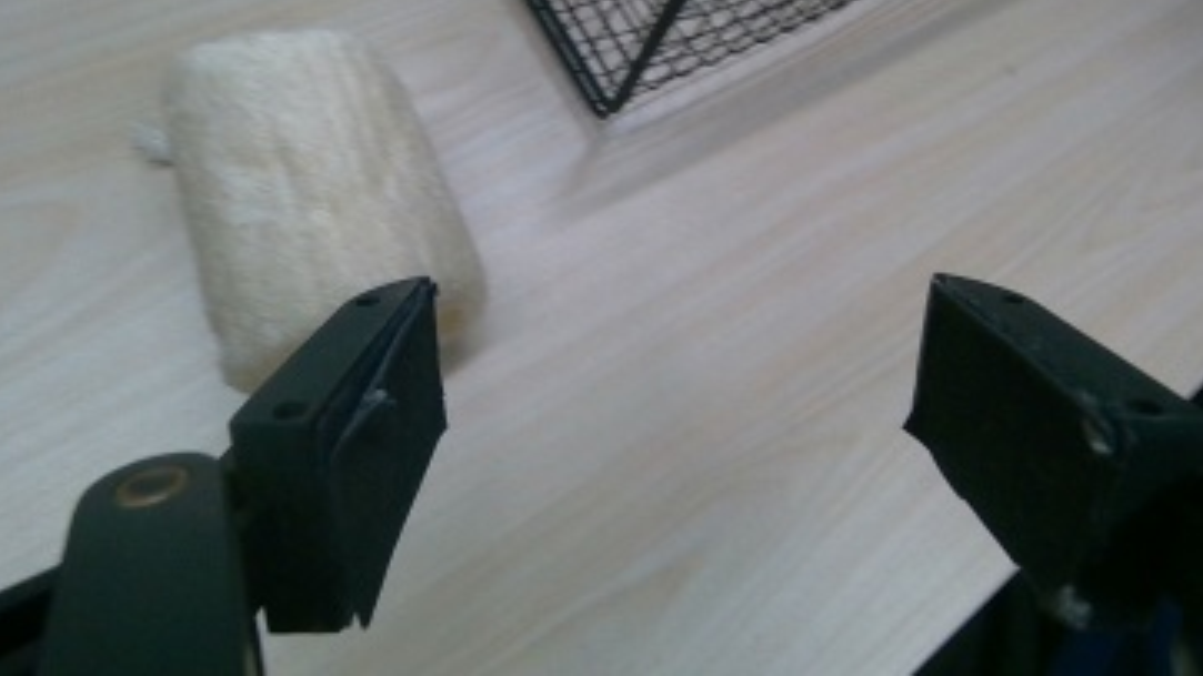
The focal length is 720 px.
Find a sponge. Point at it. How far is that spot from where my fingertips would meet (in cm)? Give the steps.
Where the fingertips would meet: at (675, 318), depth ~ 11.2 cm
Sponge: at (321, 218), depth ~ 15.6 cm
Ahead = object depth - fingertip depth = 15.6 - 11.2 = 4.4 cm
Right of the fingertips ~ -7.2 cm
Down from the fingertips ~ -1.9 cm
Total distance = sqrt(ahead**2 + right**2 + down**2) = sqrt(4.4**2 + (-7.2)**2 + (-1.9)**2) = 8.6 cm
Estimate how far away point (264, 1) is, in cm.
23.0
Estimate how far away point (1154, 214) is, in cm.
31.0
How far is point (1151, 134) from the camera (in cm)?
32.2
